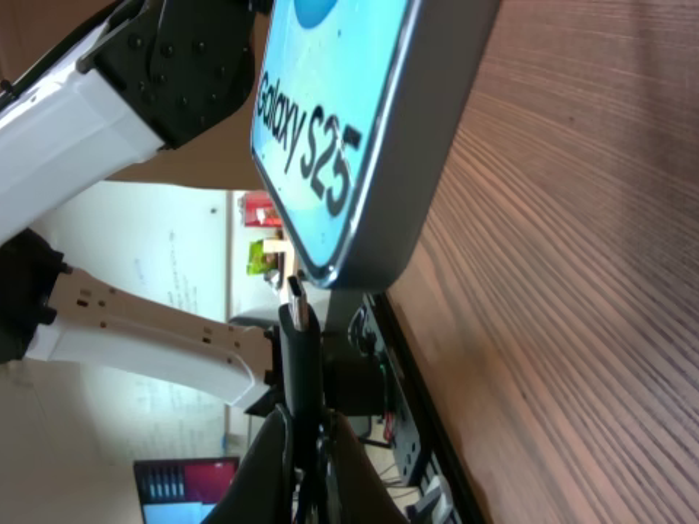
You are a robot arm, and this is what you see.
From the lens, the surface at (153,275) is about 2.935 meters away.
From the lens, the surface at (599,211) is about 0.254 meters away.
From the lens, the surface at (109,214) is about 2.683 meters away.
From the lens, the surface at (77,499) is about 3.562 meters away.
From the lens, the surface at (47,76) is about 0.225 meters away.
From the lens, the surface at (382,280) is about 0.047 meters away.
